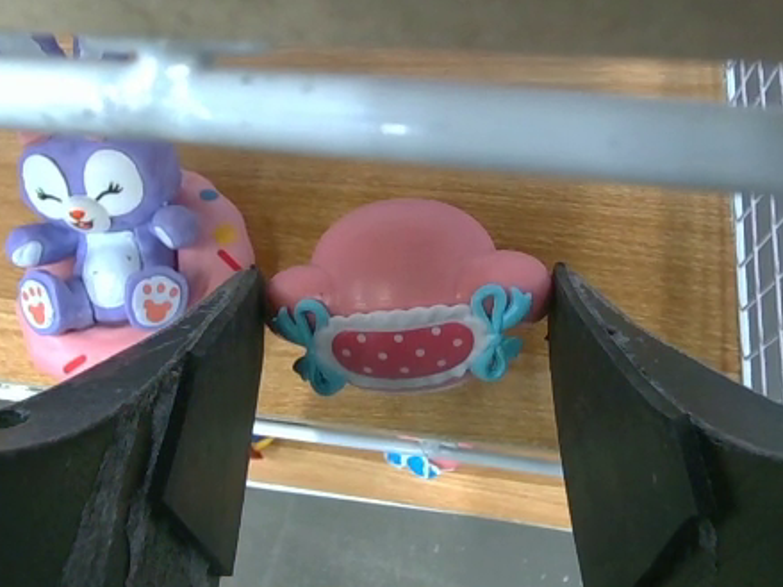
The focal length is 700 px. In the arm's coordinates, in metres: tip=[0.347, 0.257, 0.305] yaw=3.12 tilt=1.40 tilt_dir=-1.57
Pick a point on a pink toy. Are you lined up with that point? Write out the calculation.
Pink toy: at (407, 300)
Spot straight below the gripper: (412, 286)
Gap right in the picture ≈ 0.001 m
Gap up in the picture ≈ -0.008 m
Picture right, in the arm's axes = (cos(yaw), sin(yaw)) = (cos(3.12), sin(3.12)) = (-1.000, 0.022)
Picture up, in the arm's axes = (-sin(yaw), cos(yaw)) = (-0.022, -1.000)
Move = gap right · picture right + gap up · picture up = 0.001 · (-1.000, 0.022) + (-0.008) · (-0.022, -1.000) = (-0.001, 0.008) m
Goal = tip + move = (0.347, 0.257) + (-0.001, 0.008) = (0.346, 0.265) m
Distance to move = √((-0.001)² + 0.008²) = 0.008 m
Lined up (within 0.02 m)? 0.008 < 0.02, so yes
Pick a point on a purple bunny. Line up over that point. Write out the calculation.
Purple bunny: at (106, 193)
Spot straight below the gripper: (412, 286)
Gap right in the picture ≈ -0.071 m
Gap up in the picture ≈ 0.023 m
Picture right, in the arm's axes = (cos(yaw), sin(yaw)) = (cos(3.12), sin(3.12)) = (-1.000, 0.022)
Picture up, in the arm's axes = (-sin(yaw), cos(yaw)) = (-0.022, -1.000)
Move = gap right · picture right + gap up · picture up = -0.071 · (-1.000, 0.022) + 0.023 · (-0.022, -1.000) = (0.070, -0.025) m
Goal = tip + move = (0.347, 0.257) + (0.070, -0.025) = (0.417, 0.232) m
Distance to move = √(0.070² + (-0.025)²) = 0.074 m
Lined up already (within 0.02 m)? 0.074 ≥ 0.02, so no
